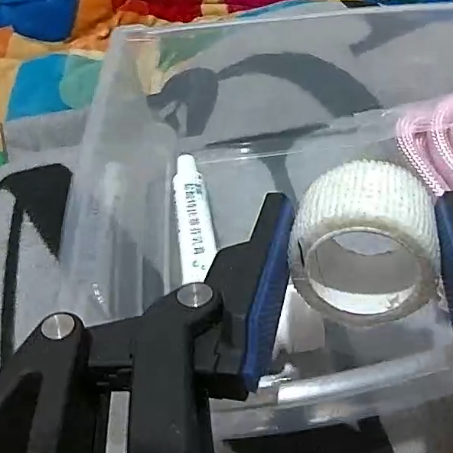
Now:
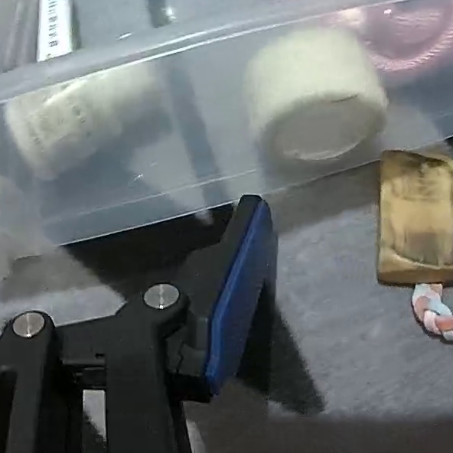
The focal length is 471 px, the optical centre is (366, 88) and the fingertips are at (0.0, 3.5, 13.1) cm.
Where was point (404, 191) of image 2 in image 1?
out of view
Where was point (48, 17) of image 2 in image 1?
[189, 218]
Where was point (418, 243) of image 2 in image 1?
out of view
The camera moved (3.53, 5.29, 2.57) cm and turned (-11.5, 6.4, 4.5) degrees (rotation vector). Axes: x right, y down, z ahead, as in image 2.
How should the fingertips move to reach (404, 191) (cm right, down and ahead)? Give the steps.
Same point in image 1: out of view, so can't triangulate
Estimated depth ≈ 13.3 cm
Right of the camera = (x - centre x) · depth / focal length = (404 - 366) · 13.3 / 471 = 1.1 cm
Down from the camera = (y - centre y) · depth / focal length = (191 - 88) · 13.3 / 471 = 2.9 cm
Offset = (right, down, depth) - fingertips = (1.1, 2.9, 13.3) - (0.0, 3.5, 13.1) = (1.1, -0.6, 0.2) cm
Between the fingers? yes
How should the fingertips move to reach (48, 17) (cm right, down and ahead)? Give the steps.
Same point in image 1: (189, 218)
Lens distortion: too large to triangulate
Estimated depth ≈ 16.0 cm
Right of the camera ≈ -13.1 cm
Down from the camera ≈ -2.9 cm
Offset = (right, down, depth) - fingertips = (-13.1, -2.9, 16.0) - (0.0, 3.5, 13.1) = (-13.1, -6.4, 2.9) cm
Between the fingers? no
